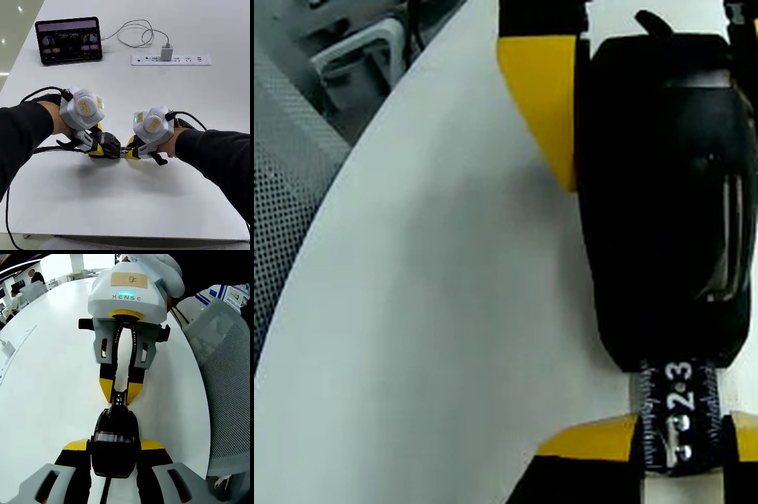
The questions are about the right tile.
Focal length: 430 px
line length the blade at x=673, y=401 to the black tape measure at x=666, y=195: 64 millimeters.
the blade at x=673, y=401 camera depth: 113 millimeters.
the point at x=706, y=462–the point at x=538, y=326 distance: 75 millimeters.
